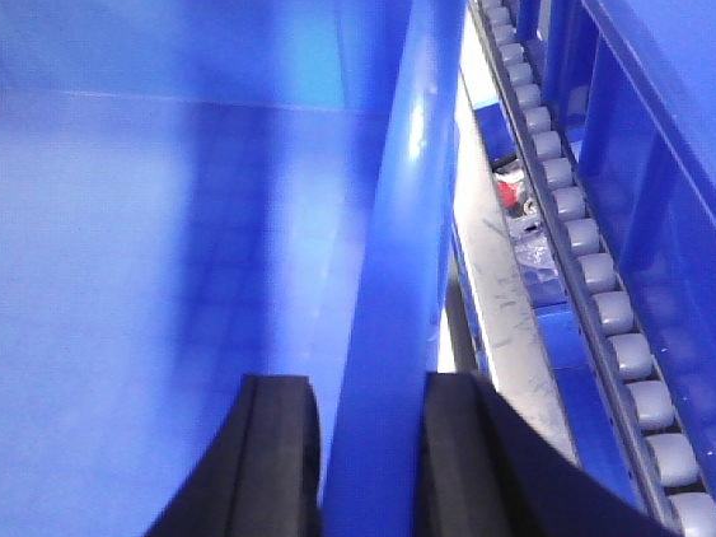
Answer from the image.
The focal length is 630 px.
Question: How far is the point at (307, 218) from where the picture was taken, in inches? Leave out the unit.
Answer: 13.0

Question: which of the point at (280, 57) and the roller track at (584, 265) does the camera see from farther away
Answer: roller track at (584, 265)

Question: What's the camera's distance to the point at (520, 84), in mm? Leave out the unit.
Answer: 611

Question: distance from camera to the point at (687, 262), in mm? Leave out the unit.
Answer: 338

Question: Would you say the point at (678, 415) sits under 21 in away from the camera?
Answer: yes

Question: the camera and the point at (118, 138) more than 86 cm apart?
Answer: no

